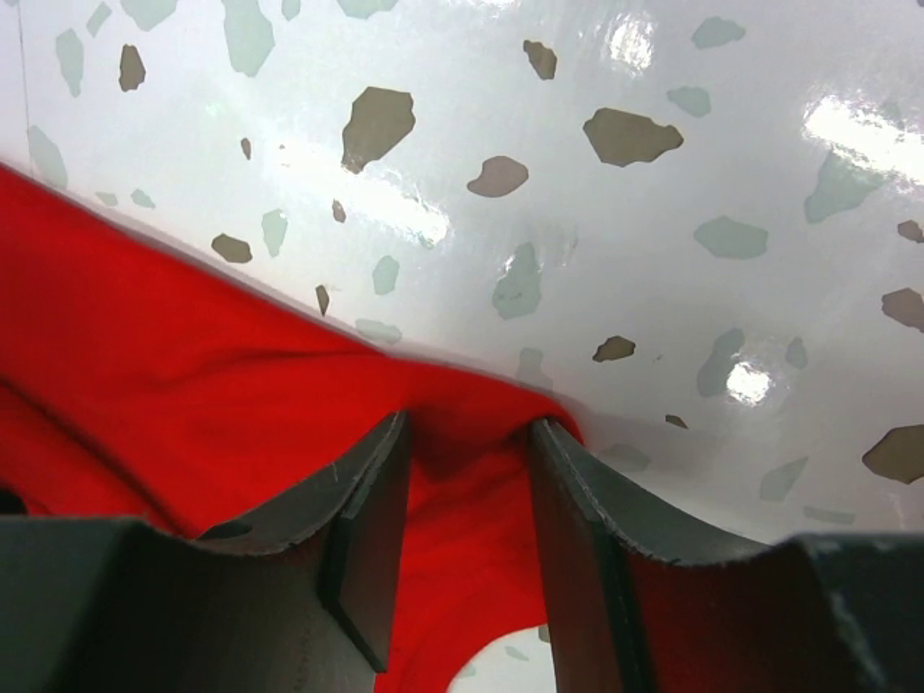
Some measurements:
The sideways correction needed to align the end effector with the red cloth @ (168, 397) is 4.0 in to the left.
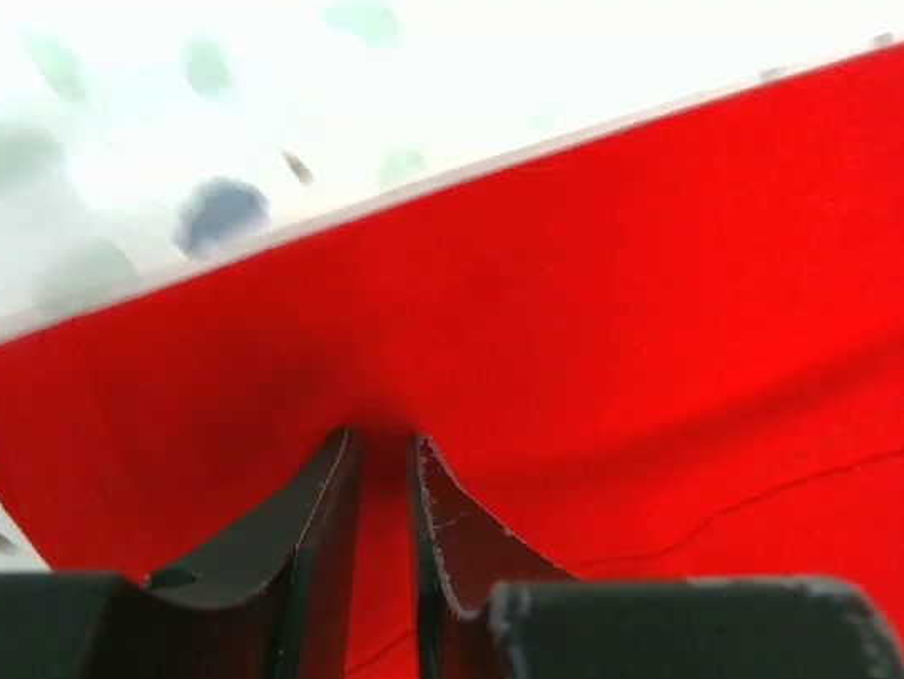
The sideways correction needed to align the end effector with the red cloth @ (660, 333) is 2.6 in to the right.
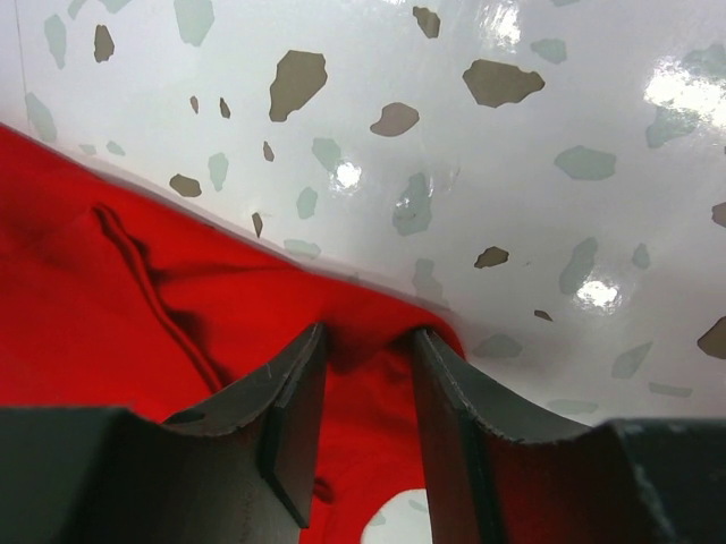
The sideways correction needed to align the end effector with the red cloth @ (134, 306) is 3.7 in to the left.
